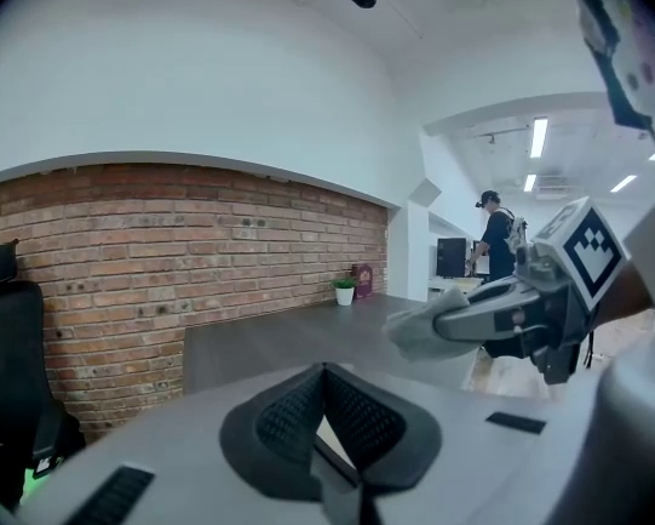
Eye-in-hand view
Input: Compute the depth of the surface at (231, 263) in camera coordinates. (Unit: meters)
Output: 0.756m
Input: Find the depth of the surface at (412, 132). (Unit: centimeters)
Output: 123.1cm
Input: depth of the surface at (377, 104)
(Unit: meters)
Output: 1.144m
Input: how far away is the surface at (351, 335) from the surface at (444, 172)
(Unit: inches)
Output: 100.0in
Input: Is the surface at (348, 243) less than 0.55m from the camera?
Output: No
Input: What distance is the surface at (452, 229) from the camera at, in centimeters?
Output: 242.8cm
